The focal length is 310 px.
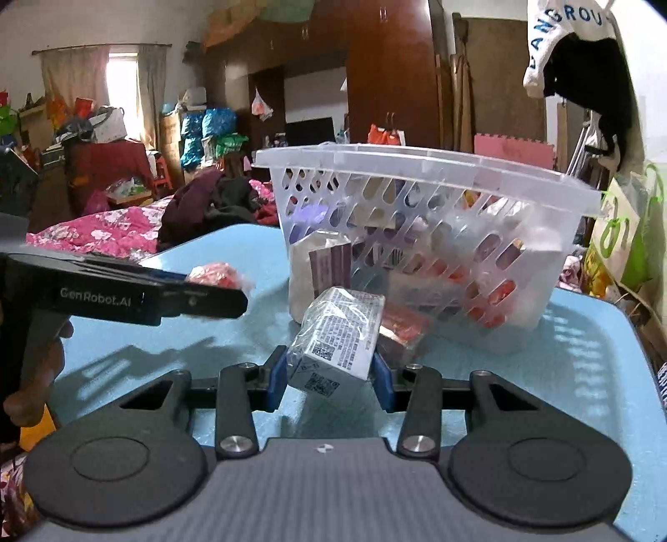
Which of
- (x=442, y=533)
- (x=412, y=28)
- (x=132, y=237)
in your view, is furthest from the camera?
(x=412, y=28)

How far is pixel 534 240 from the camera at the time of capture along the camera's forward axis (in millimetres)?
153

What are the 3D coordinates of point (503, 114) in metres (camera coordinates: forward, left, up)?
(2.145, -1.536, 1.446)

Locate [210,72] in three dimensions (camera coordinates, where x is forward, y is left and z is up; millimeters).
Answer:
(2994, 1455, 2534)

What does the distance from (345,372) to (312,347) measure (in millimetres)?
16

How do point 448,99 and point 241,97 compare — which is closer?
point 448,99

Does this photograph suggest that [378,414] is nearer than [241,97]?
Yes

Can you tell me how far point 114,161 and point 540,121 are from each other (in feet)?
13.141

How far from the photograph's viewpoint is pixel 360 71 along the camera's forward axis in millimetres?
2181

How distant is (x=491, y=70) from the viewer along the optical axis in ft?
6.635

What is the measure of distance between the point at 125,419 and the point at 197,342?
175 millimetres

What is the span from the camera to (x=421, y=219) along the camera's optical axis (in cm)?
19.3

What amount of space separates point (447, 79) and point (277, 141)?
6.311ft

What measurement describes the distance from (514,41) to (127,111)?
4.140m

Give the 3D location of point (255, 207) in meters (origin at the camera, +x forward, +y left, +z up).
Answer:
(1.309, 0.323, 0.314)

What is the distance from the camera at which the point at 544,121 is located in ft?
6.491

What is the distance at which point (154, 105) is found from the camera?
9.595ft

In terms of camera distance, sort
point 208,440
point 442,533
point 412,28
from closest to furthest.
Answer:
point 442,533
point 208,440
point 412,28

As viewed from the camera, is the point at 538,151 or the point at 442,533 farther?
the point at 538,151

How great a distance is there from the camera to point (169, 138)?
10.233 feet

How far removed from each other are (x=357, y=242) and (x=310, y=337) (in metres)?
0.126

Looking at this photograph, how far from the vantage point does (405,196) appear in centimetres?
19.2

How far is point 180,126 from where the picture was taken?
2992 millimetres
